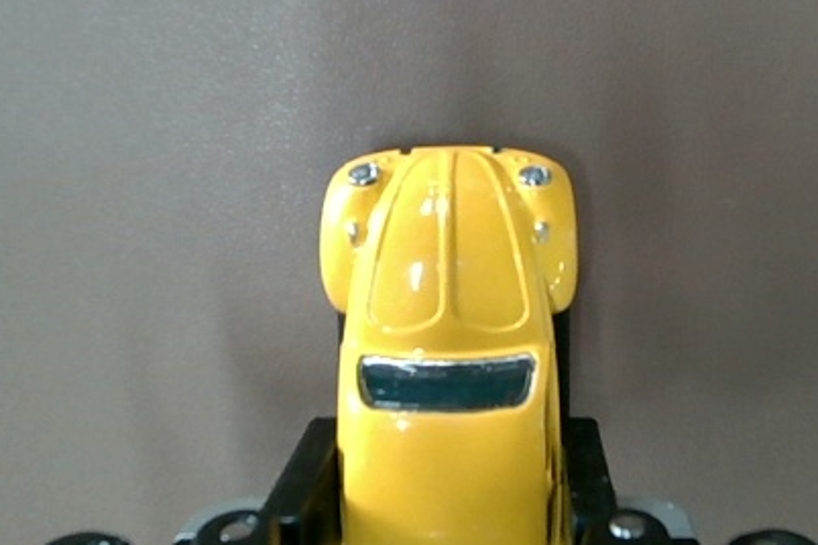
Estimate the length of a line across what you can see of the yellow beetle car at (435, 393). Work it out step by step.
Actual size ≈ 3.7 cm
Edge pixels: (338, 393), (558, 393)
Size in pixels = 558 - 338 = 220 px
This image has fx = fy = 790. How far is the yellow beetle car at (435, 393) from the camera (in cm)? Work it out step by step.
Distance = focal length × actual size / size in pixels = 790 × 3.7 / 220 = 13.3 cm
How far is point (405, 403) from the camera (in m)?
0.13
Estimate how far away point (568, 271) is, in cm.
14.5
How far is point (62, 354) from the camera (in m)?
0.17
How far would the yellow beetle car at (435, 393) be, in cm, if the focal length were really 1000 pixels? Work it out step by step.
Distance = focal length × actual size / size in pixels = 1000 × 3.7 / 220 = 16.8 cm
